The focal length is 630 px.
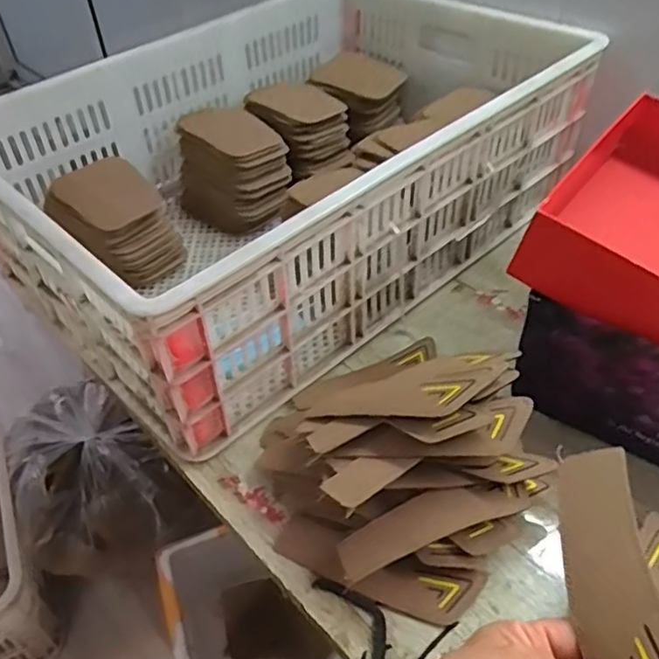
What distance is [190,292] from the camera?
43.4 cm

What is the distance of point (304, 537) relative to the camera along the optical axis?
1.644 feet

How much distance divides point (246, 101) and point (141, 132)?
6.14 inches

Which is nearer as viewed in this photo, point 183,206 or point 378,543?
point 378,543

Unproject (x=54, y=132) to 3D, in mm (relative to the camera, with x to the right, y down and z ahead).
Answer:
(-323, -231, 746)

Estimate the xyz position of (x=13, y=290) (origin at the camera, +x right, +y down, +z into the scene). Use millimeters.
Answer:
(-929, -114, 1831)

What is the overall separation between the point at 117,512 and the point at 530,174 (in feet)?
2.35

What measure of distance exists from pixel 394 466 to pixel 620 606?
18.1 centimetres

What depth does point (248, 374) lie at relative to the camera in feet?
1.82

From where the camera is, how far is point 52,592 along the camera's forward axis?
0.96m

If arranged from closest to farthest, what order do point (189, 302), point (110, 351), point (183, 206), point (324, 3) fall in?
point (189, 302) → point (110, 351) → point (183, 206) → point (324, 3)

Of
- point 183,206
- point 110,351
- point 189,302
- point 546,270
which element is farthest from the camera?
point 183,206

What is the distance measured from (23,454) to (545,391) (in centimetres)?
80.0

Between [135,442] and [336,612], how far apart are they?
0.61m

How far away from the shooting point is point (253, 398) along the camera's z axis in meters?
0.60

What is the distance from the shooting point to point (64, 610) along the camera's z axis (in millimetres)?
970

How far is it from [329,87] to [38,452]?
0.69 m

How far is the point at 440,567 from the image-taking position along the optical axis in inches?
18.17

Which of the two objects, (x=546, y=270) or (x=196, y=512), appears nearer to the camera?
(x=546, y=270)

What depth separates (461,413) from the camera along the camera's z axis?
1.440 feet

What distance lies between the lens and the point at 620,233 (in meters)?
0.72

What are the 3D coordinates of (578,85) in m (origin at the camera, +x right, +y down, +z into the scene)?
(0.278, -0.273, 0.747)
